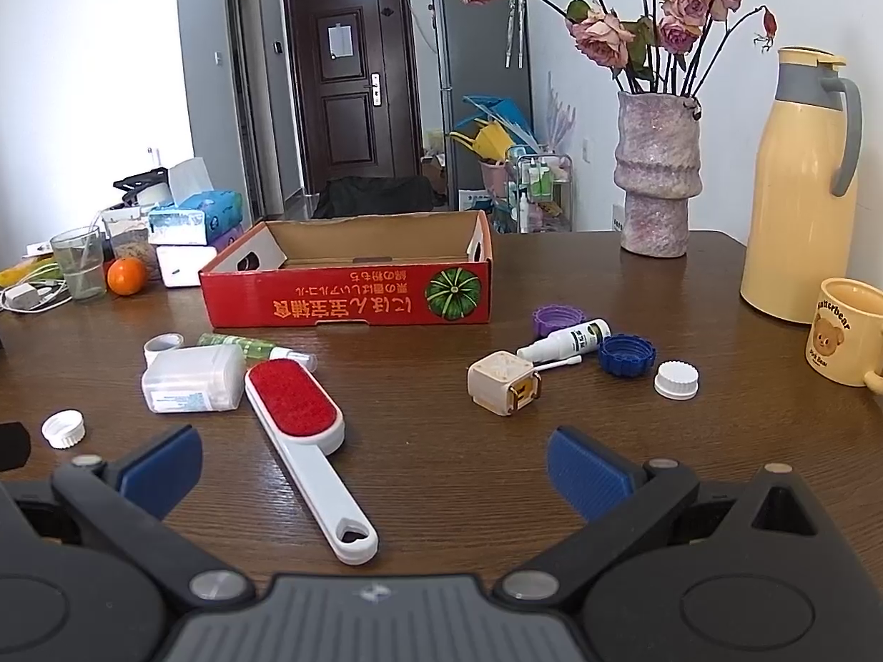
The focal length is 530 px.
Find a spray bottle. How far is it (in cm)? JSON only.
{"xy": [565, 342], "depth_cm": 46.0}
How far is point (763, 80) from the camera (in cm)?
69.6
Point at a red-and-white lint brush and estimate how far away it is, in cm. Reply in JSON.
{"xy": [304, 432], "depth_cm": 36.8}
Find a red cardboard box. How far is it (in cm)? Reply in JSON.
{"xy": [349, 297], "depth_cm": 56.9}
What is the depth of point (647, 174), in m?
0.660
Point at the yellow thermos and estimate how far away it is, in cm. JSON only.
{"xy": [801, 189], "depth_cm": 43.1}
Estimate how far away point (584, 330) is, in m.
0.467
